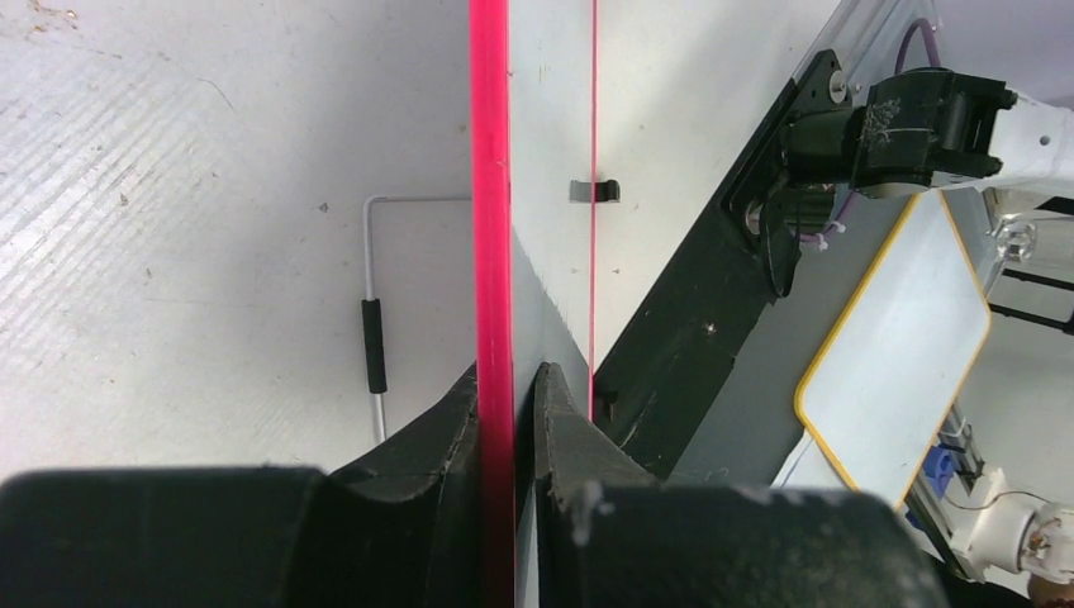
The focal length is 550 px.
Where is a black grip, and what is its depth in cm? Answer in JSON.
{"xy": [370, 304], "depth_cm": 30.9}
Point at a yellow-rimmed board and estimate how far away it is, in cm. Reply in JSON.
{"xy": [889, 367], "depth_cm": 64.7}
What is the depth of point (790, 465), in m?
0.578
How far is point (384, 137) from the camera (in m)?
0.300
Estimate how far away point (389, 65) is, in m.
0.296
